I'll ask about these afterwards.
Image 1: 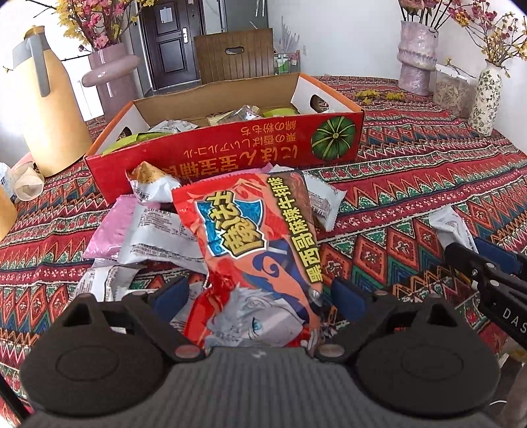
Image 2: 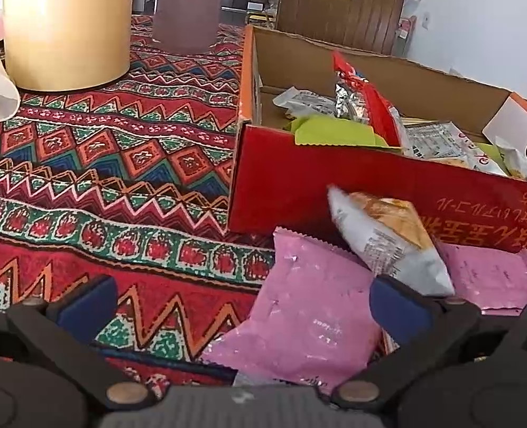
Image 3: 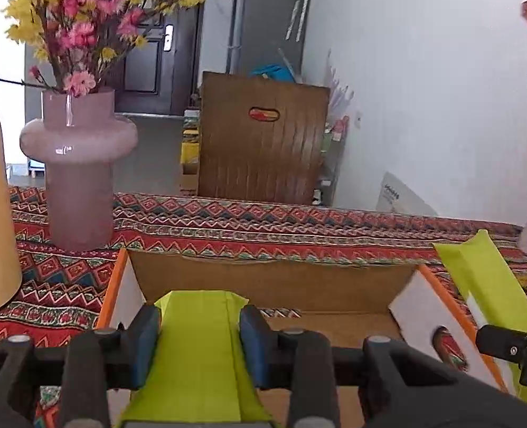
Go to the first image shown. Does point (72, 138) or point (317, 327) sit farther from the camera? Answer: Point (72, 138)
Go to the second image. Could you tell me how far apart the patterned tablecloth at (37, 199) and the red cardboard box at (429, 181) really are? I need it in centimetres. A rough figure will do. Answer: 23 centimeters
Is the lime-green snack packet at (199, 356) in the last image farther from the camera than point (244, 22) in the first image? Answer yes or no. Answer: No
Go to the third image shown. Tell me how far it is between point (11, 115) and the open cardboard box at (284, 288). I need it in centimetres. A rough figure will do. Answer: 269 centimeters
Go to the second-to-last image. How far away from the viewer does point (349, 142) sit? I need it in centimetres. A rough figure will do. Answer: 19 centimeters
